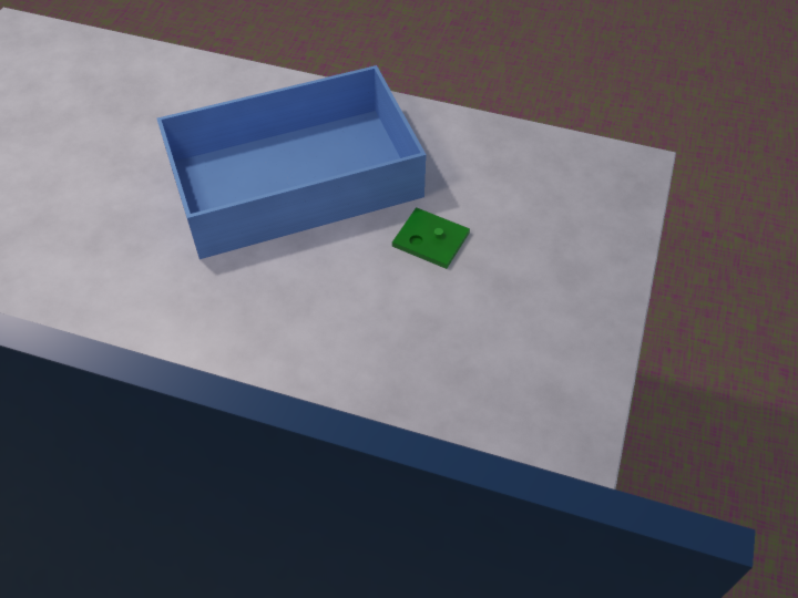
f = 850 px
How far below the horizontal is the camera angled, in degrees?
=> 54
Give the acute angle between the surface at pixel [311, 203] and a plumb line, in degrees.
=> 0
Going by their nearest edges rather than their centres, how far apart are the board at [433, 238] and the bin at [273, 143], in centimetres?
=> 2
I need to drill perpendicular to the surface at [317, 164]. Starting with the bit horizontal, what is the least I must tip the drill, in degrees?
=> 90
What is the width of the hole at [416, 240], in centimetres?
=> 2
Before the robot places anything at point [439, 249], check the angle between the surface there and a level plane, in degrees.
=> 0
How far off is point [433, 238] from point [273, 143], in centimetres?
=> 30
